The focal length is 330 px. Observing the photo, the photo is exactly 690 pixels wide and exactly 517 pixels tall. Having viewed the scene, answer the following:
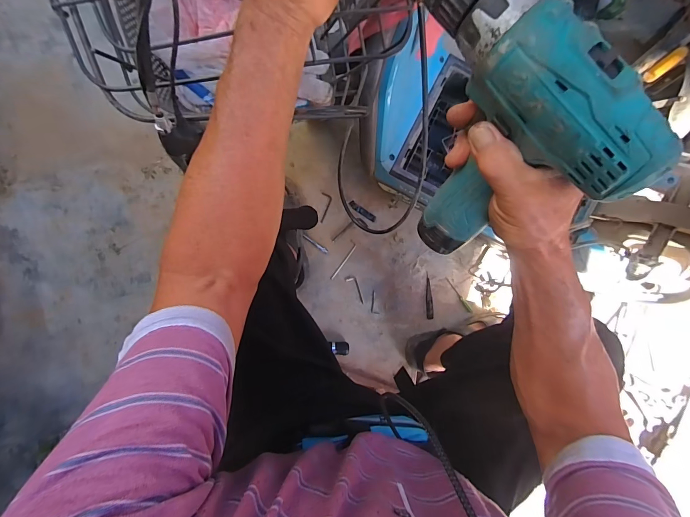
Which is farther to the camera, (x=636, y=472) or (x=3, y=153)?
(x=3, y=153)

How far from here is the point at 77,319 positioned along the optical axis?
34.53 inches

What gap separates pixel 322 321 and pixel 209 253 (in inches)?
24.76

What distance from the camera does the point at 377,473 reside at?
305 millimetres

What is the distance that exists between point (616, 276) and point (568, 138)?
0.879 m

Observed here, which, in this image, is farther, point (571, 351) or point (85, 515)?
point (571, 351)

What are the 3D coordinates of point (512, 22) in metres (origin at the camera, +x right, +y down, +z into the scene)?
(0.088, -0.124, 0.175)

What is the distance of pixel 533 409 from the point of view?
34.3 centimetres

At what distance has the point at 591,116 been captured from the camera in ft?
0.570

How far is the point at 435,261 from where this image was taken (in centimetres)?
87.1

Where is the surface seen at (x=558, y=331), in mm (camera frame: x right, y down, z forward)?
(188, 64, 294)

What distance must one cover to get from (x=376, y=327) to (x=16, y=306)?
3.030ft

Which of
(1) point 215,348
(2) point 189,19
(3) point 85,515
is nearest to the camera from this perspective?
(3) point 85,515

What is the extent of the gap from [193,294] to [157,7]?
0.389 metres

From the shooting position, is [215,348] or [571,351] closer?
[215,348]

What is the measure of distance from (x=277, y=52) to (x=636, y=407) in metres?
1.235

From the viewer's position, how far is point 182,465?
19.0 cm

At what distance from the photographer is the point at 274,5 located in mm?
234

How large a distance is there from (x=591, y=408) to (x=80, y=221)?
108.2cm

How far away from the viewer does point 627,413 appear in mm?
938

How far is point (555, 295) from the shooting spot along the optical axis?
27.5 centimetres

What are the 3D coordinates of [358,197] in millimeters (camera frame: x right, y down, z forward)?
(33, -156, 849)

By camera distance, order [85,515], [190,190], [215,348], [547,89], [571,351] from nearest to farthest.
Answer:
[85,515] → [547,89] → [215,348] → [190,190] → [571,351]
